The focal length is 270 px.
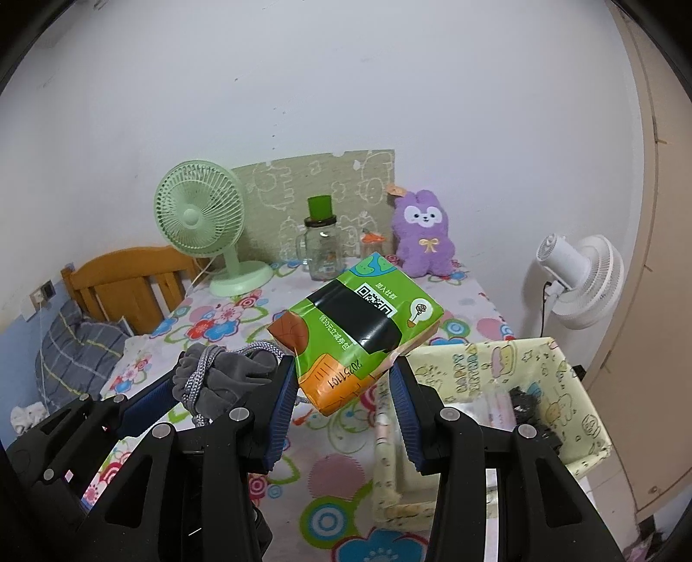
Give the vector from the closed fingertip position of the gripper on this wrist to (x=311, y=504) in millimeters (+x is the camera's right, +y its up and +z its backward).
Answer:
(-32, -164, -69)

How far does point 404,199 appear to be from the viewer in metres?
0.601

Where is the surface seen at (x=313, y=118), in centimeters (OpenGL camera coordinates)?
(-7.5, 43.5, -54.5)

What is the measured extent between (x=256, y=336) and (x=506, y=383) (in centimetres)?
38.9

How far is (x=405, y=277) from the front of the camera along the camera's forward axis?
123mm

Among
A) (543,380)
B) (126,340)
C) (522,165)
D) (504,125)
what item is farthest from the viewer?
(126,340)

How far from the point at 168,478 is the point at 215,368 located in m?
0.073

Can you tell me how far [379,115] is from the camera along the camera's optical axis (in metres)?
0.535

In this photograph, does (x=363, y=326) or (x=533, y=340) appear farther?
(x=533, y=340)

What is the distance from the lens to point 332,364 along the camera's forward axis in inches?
4.16

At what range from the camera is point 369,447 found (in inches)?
9.95

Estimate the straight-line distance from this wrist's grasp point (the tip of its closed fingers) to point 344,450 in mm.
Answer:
178

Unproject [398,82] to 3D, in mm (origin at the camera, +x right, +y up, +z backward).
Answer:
(133, 521, -485)

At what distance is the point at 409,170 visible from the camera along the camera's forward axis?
0.601 metres

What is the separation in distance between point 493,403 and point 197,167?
0.587 metres

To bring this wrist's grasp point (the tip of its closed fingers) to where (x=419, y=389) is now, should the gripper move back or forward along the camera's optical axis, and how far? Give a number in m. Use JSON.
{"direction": "back", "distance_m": 0.037}

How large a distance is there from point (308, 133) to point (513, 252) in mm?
670

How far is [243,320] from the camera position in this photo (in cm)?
49.1

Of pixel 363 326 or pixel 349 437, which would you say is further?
pixel 349 437

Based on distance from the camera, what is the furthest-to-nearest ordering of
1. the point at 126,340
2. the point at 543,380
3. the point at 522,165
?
the point at 126,340
the point at 522,165
the point at 543,380

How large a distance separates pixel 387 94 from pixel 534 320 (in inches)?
34.91

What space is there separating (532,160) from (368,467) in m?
0.820

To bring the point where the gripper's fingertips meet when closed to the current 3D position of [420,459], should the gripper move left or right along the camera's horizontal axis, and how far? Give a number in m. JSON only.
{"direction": "right", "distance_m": 0.021}

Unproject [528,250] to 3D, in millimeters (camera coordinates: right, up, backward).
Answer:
(575, 144, -676)

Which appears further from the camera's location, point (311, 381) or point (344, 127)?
point (344, 127)

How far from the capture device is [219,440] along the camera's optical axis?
0.062 metres

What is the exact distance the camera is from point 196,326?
486mm
